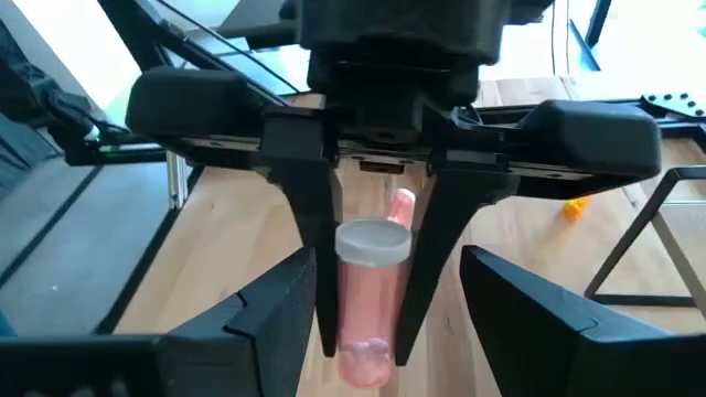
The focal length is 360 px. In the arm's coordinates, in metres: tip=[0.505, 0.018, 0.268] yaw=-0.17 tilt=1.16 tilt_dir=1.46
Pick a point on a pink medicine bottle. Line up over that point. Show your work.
Pink medicine bottle: pixel (370, 303)
Going straight down, the gripper lands at: (404, 333)
Offset right in the picture ≈ -0.012 m
Offset up in the picture ≈ 0.006 m
Picture right, in the arm's axes = (cos(yaw), sin(yaw)) = (cos(-0.17), sin(-0.17)) = (0.986, -0.169)
Picture up, in the arm's axes = (-sin(yaw), cos(yaw)) = (0.169, 0.986)
Move = offset right * picture right + offset up * picture up = -0.012 * (0.986, -0.169) + 0.006 * (0.169, 0.986) = (-0.011, 0.008) m
Target = tip + move = (0.505, 0.018) + (-0.011, 0.008) = (0.494, 0.026) m
Length of the move = sqrt((-0.011)^2 + 0.008^2) = 0.014 m
Lined up to begin with (within 0.02 m)? 0.014 < 0.02, so yes
